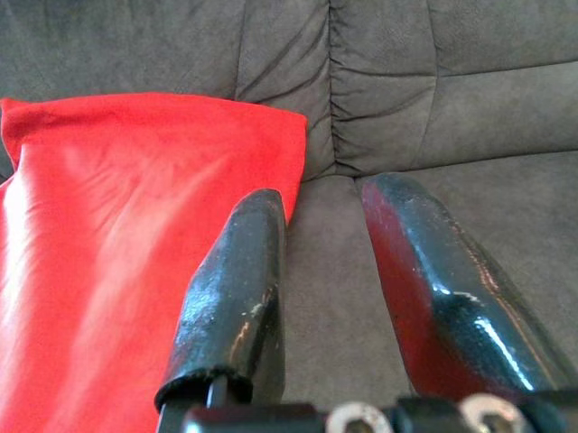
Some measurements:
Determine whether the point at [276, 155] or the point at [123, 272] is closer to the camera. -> the point at [123, 272]
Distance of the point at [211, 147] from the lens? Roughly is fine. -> 17in
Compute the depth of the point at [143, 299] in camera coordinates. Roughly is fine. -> 11in
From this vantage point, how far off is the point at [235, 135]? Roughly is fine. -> 17in
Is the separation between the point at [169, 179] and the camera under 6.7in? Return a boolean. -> false
